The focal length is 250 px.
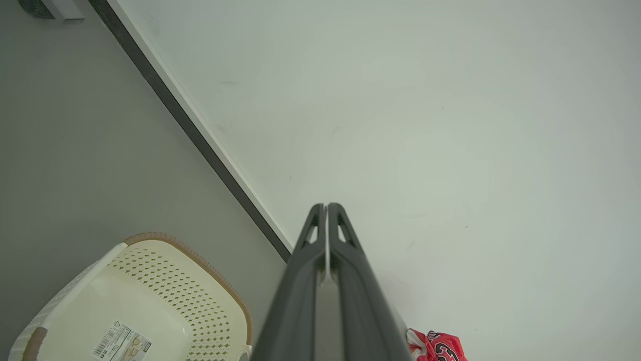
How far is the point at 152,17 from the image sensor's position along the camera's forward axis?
0.518 m

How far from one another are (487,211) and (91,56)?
1004mm

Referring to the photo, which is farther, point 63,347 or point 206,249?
point 206,249

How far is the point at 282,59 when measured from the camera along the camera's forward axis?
1.739ft

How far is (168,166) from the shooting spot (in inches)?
22.86

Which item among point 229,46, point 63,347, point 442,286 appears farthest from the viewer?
point 442,286

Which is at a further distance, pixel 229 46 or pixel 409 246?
pixel 409 246

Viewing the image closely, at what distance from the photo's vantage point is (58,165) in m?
0.389

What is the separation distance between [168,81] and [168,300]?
1.625 feet

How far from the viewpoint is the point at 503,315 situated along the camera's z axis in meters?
0.873

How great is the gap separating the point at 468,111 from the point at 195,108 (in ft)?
2.141

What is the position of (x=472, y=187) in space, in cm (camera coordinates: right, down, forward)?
(39.1, -0.9, 62.4)

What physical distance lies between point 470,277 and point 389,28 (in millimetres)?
773

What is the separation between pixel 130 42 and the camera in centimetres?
54.7

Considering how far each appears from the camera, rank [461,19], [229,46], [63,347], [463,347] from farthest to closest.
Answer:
[463,347] → [229,46] → [461,19] → [63,347]

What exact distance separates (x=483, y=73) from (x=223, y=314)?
708mm

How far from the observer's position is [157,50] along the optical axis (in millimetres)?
556

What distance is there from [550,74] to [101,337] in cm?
93.8

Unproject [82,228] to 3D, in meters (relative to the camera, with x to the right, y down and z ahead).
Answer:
(-0.402, 0.064, 0.396)

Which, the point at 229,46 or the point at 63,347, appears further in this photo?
the point at 229,46

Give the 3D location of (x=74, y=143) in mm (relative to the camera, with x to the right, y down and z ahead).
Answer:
(-443, -86, 421)

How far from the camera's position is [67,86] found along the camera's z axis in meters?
0.432

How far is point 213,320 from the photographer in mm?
479
